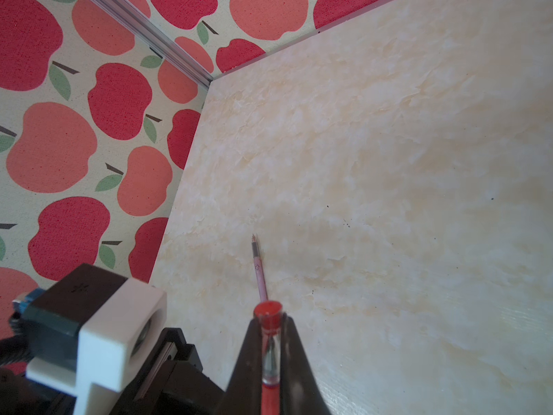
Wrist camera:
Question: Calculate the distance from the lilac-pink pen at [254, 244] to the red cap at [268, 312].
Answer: about 33.0 centimeters

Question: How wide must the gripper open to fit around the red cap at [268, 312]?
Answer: about 1.0 centimeters

